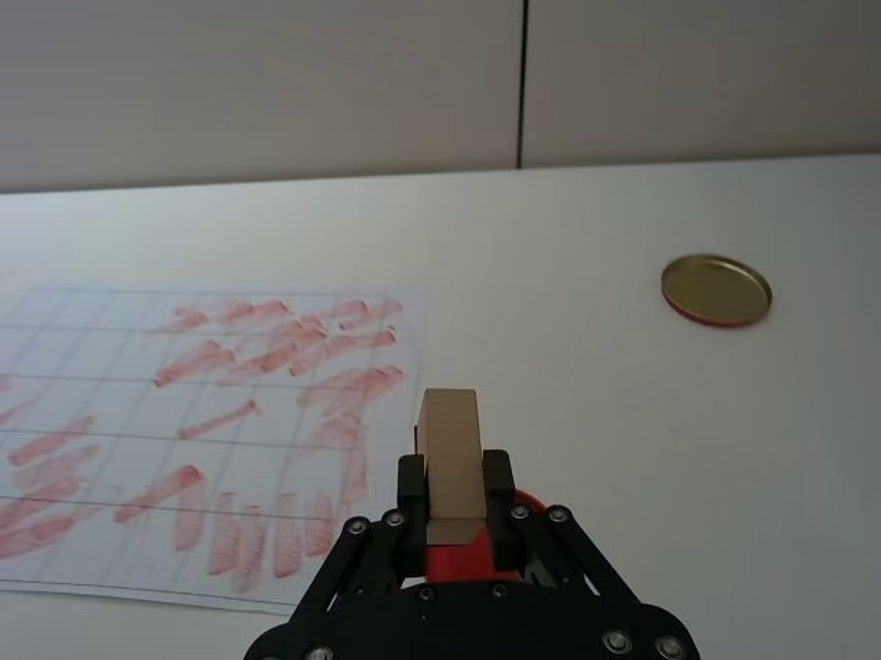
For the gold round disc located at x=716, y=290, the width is 70 millimeters.
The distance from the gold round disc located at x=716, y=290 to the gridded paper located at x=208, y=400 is 331 millimeters.
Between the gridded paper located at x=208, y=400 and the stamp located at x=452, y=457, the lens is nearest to the stamp.
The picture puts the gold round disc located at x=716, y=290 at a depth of 360 millimeters.
